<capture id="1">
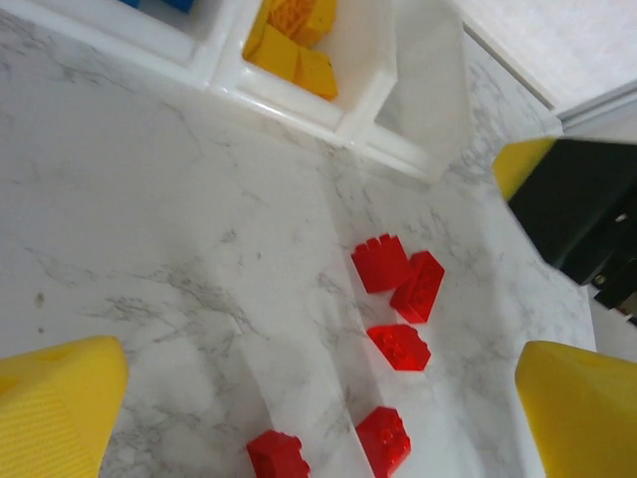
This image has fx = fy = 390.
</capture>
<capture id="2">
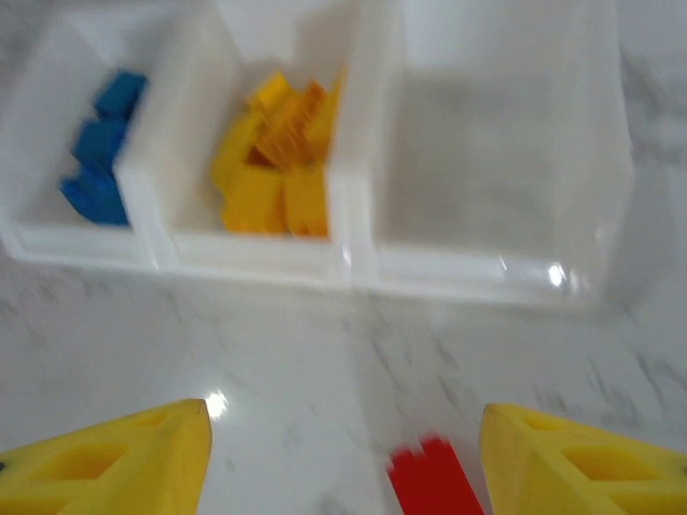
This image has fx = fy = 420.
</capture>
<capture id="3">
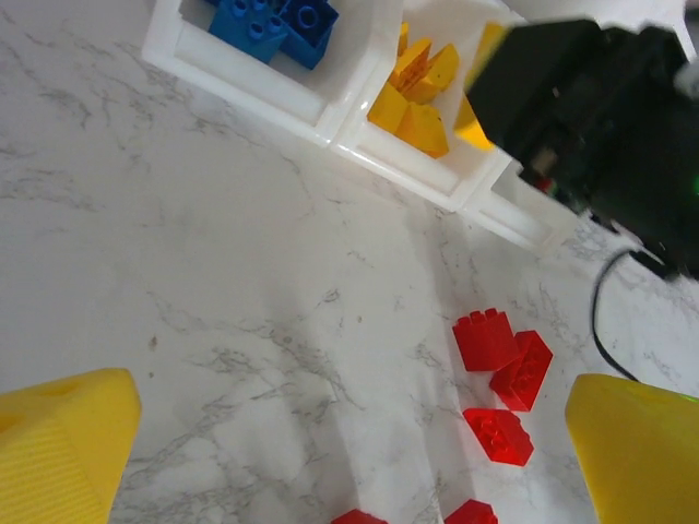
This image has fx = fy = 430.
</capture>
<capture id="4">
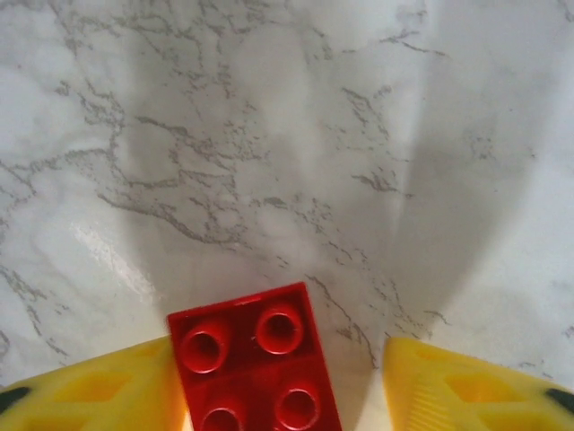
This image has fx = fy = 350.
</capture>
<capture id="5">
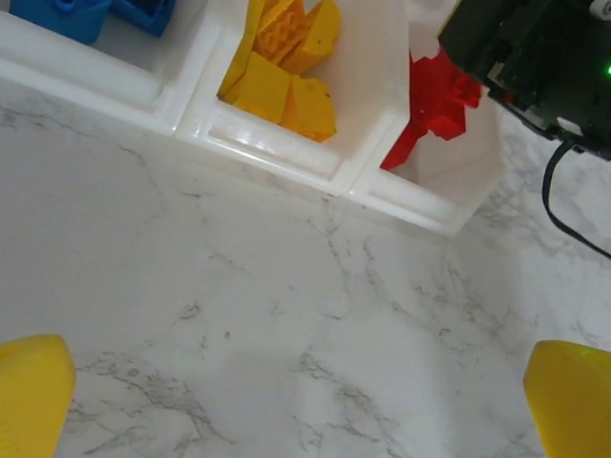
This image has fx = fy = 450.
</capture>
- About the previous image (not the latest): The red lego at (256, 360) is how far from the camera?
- approx. 7.5 cm
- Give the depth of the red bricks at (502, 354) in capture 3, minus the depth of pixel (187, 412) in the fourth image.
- 24.8 cm
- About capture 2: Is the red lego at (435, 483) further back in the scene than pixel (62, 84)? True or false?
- false
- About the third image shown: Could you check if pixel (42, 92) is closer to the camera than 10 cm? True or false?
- false
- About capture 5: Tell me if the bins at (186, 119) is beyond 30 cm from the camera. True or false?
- false
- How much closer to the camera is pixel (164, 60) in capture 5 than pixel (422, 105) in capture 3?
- 7.9 cm
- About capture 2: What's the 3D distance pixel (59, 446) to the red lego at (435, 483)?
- approx. 16.0 cm
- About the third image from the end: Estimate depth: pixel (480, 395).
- approx. 34.9 cm
